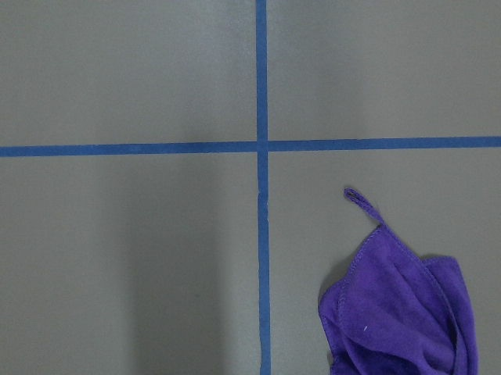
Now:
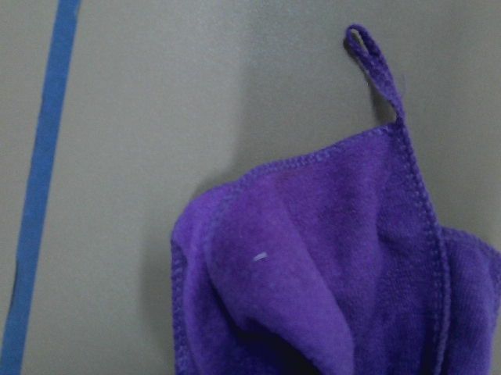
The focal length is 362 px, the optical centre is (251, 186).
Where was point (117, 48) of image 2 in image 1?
[275, 224]
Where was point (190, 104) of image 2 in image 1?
[317, 245]
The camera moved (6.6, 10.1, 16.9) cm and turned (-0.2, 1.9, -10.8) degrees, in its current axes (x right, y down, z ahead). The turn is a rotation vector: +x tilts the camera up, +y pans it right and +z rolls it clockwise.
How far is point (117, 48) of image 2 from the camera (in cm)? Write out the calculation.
Same point in image 1: (275, 224)
Lens distortion: small
Corrected for the turn = (275, 224) rotated by (0.2, -1.9, 10.8) degrees = (256, 225)
Parallax in y = 225 - 48 = 177 px
Pixels from centre = 225 - 186 = 39 px
Depth = (focal length · move down - pixels from centre · move ahead) / parallax = (362 · 10.1 - 39 · 16.9) / 177 = (3656.2 - 659.1) / 177 = 2997.1 / 177 = 16.9 cm
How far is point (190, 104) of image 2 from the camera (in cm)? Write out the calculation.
Same point in image 1: (317, 245)
Lens distortion: small
Corrected for the turn = (317, 245) rotated by (0.2, -1.9, 10.8) degrees = (293, 254)
Parallax in y = 254 - 104 = 150 px
Pixels from centre = 254 - 186 = 68 px
Depth = (focal length · move down - pixels from centre · move ahead) / parallax = (362 · 10.1 - 68 · 16.9) / 150 = (3656.2 - 1149.2) / 150 = 2507 / 150 = 16.7 cm
